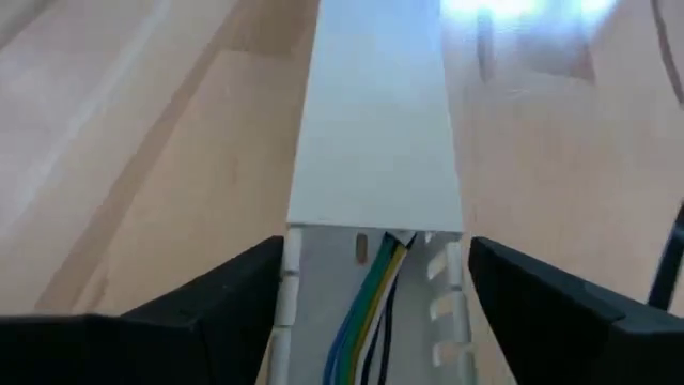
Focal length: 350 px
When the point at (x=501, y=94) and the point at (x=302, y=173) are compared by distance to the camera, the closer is the point at (x=302, y=173).
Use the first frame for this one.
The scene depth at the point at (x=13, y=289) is 14 cm.
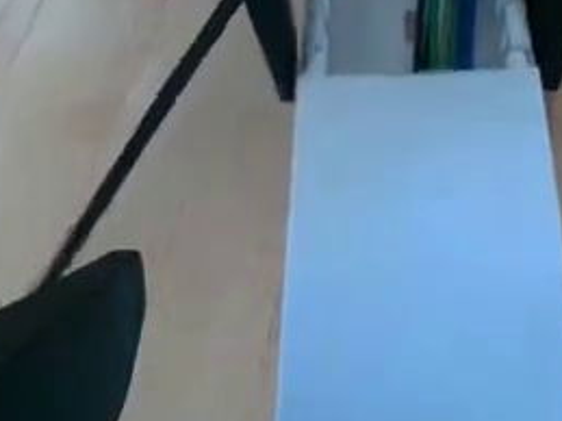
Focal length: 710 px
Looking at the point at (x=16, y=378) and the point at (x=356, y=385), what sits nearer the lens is the point at (x=16, y=378).
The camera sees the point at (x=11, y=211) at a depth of 20 cm.
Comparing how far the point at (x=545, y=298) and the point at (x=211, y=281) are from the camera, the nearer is the point at (x=545, y=298).
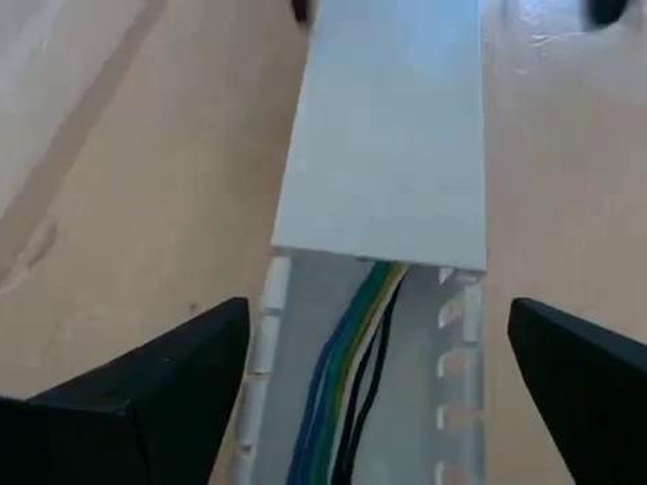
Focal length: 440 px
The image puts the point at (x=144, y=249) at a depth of 15 cm.
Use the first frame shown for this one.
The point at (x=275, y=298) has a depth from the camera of 9 cm.
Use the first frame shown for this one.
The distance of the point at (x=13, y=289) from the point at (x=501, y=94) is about 24 cm.
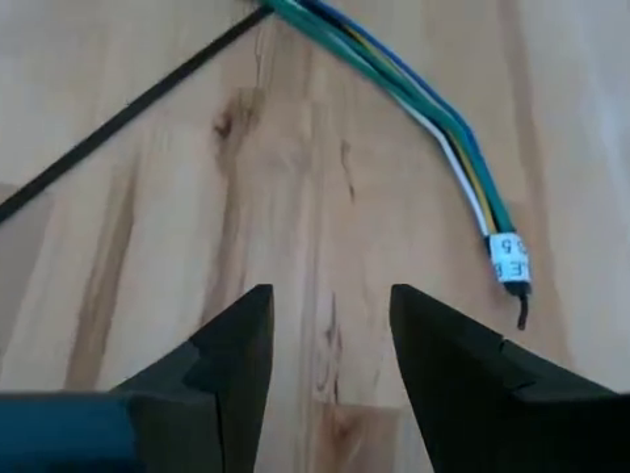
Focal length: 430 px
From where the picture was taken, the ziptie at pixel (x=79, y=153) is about 14 cm away.
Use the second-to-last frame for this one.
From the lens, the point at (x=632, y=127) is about 18 cm away.
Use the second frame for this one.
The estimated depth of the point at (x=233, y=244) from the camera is 19 cm.
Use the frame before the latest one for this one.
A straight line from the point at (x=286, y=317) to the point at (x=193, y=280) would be 3 cm long.
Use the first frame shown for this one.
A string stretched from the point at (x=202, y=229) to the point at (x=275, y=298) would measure 8 cm.
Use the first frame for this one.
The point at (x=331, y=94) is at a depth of 12 cm.
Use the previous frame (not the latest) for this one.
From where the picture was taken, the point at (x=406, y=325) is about 14 cm away.
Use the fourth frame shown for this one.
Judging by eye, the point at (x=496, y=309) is 16 cm from the camera.
